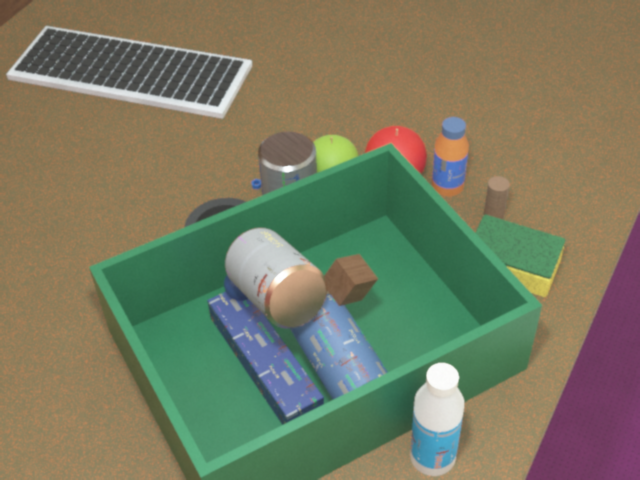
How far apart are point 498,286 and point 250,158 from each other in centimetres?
44.9

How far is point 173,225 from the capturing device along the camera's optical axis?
4.165 ft

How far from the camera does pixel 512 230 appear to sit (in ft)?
3.914

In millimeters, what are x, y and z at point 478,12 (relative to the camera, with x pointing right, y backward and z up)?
(263, -1576, 377)

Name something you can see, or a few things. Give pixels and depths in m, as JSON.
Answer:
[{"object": "cylinder", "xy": [496, 197], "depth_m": 1.219}, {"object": "box", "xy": [265, 358], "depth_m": 1.073}]

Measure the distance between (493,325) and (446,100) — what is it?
52.4cm

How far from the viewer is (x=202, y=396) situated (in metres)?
1.085

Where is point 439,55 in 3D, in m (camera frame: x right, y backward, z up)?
(0.189, -1.502, 0.291)

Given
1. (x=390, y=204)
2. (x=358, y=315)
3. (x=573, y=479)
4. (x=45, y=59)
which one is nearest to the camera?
(x=358, y=315)

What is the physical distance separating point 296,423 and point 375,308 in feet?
0.896

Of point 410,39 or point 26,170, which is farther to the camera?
point 410,39

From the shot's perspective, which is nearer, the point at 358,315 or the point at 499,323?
the point at 499,323

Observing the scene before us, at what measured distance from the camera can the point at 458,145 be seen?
123.2 centimetres

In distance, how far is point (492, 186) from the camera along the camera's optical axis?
121.6cm

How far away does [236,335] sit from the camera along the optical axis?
3.593 ft

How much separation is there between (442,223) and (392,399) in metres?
0.245

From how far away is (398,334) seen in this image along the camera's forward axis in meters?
1.137

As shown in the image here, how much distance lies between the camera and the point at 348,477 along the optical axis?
101.6 centimetres
